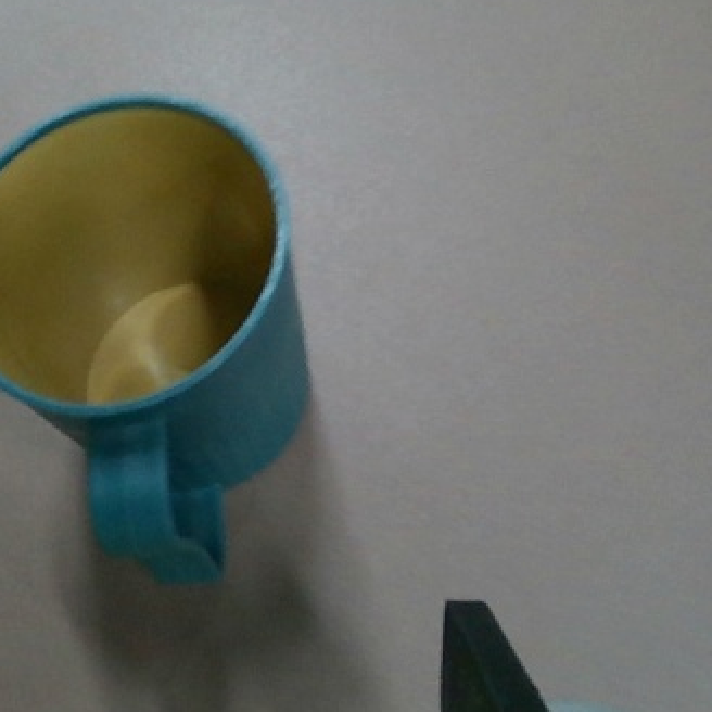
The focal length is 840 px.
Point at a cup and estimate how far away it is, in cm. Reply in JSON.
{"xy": [120, 287], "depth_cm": 27.5}
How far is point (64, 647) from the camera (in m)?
0.251
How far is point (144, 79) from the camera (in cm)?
33.6
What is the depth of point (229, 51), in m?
0.336
